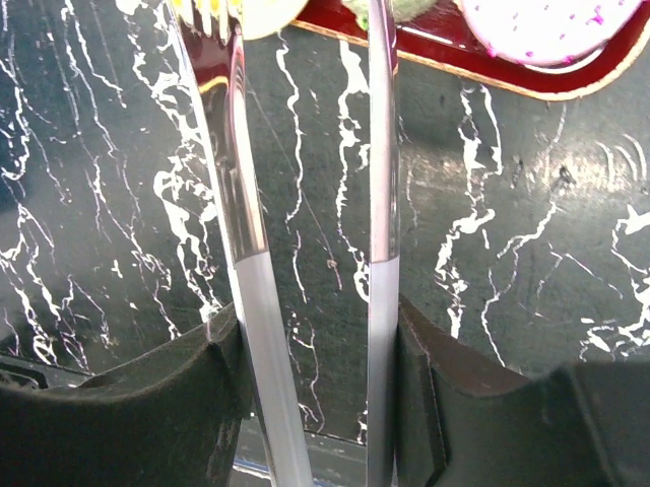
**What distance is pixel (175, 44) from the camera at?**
0.251 m

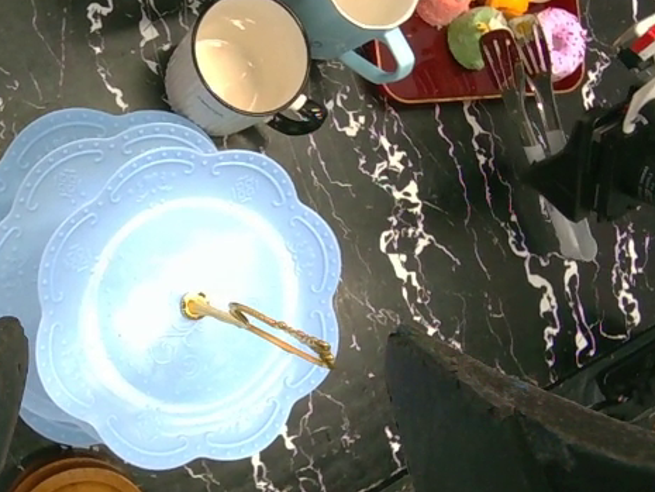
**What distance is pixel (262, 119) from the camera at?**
0.442 m

